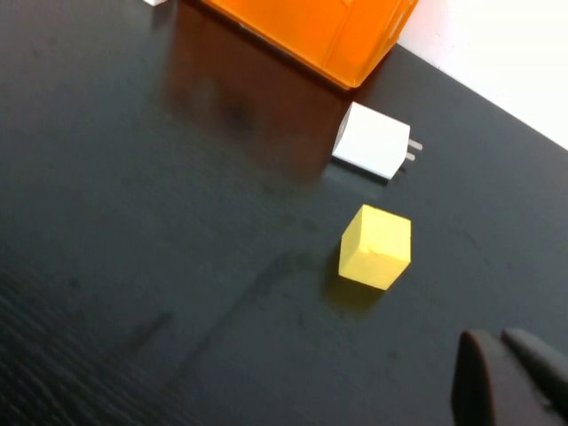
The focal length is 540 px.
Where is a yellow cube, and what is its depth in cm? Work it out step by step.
Location: (374, 246)
Edges: (364, 284), (388, 212)
Size in the image = sqrt((388 - 364)^2 + (284 - 212)^2) = 76 px
Real size: about 5.1 cm
Depth = focal length * real size / size in the image = 540 * 5.1 / 76 = 36.2 cm
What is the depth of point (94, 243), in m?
0.314
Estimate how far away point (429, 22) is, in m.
0.571
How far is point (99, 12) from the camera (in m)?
0.443
